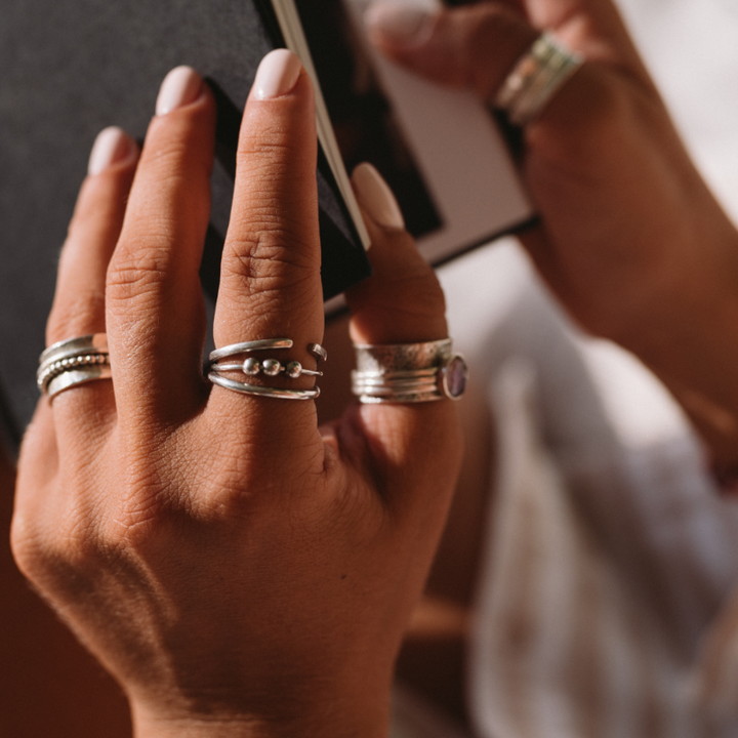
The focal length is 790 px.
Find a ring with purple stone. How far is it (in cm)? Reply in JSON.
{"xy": [408, 372], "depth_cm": 14.8}
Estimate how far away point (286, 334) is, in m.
0.134
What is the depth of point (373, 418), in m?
0.153
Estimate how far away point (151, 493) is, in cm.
13.8
